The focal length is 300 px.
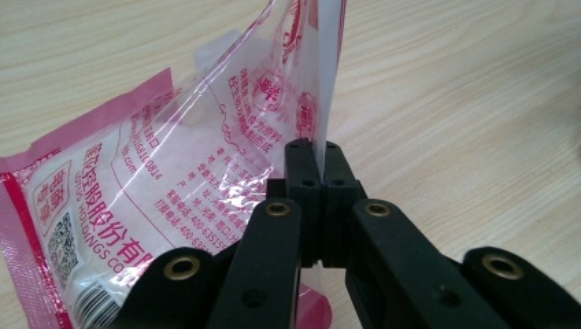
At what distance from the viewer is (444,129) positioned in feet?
0.59

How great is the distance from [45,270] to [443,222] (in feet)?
0.61

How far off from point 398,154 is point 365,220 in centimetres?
10.9

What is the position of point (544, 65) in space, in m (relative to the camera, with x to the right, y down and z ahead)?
(0.185, -0.072, 0.213)

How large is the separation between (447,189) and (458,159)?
0.073 feet

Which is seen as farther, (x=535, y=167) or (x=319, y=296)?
(x=535, y=167)

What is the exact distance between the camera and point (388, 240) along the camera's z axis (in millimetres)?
64

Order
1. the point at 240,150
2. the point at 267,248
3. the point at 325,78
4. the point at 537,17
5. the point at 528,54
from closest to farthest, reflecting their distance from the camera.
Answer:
the point at 267,248 < the point at 325,78 < the point at 240,150 < the point at 528,54 < the point at 537,17

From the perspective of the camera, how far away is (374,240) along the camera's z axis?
6.4cm

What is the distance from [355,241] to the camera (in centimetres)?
7.6

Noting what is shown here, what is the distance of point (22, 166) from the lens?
0.15 meters

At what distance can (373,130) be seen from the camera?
176mm

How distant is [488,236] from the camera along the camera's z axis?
0.15 meters

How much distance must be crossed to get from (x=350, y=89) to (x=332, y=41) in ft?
0.35

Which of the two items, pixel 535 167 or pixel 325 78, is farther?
pixel 535 167

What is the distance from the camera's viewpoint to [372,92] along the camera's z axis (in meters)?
0.19

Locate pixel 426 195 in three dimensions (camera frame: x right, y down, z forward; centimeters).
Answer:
(7.3, 1.7, 15.7)
